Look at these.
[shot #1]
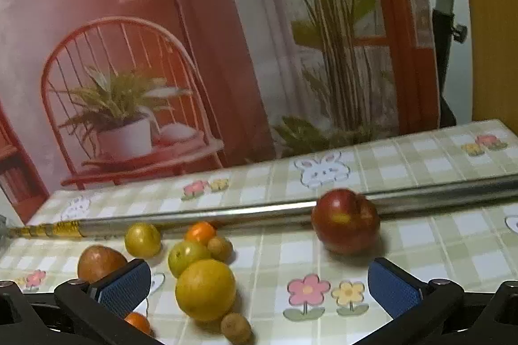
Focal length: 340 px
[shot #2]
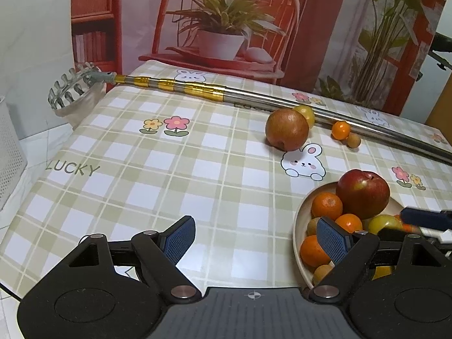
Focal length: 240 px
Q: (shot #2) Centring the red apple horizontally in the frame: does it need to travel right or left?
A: Left
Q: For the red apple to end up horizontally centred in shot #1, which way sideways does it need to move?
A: Left
